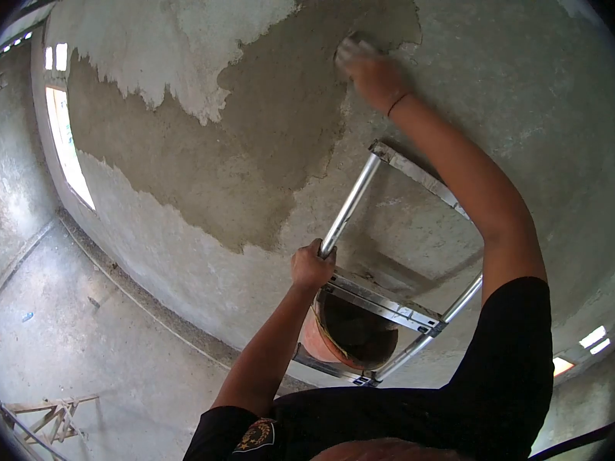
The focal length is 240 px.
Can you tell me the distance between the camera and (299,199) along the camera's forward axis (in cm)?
62.6

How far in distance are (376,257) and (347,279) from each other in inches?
6.67

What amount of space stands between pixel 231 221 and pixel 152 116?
0.470 metres

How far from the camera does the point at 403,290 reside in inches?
28.76

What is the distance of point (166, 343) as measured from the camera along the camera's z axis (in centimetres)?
206.1

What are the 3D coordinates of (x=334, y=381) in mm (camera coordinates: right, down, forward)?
(346, 1889, 2525)

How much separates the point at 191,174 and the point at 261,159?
0.998 ft

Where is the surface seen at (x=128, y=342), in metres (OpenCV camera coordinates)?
(-2.005, 1.264, 1.871)

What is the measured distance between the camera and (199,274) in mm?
1247

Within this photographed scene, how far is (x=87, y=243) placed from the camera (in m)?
2.255

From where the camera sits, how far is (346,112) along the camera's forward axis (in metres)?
0.420

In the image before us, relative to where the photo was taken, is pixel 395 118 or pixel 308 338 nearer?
pixel 395 118

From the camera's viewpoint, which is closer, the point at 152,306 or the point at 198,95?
the point at 198,95

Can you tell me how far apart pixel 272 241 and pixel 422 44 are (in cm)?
70.3

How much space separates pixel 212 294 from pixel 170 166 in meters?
0.898

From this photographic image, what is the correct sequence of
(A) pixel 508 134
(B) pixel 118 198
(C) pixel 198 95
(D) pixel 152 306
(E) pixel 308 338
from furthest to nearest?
1. (D) pixel 152 306
2. (B) pixel 118 198
3. (E) pixel 308 338
4. (C) pixel 198 95
5. (A) pixel 508 134

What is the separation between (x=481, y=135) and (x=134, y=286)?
3.155 meters

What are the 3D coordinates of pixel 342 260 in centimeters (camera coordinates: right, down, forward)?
(10.6, 9.3, 72.4)

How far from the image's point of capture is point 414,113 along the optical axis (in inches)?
11.71

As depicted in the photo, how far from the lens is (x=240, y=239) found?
33.46 inches

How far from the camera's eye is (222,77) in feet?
1.460

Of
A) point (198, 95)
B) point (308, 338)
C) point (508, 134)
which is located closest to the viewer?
point (508, 134)
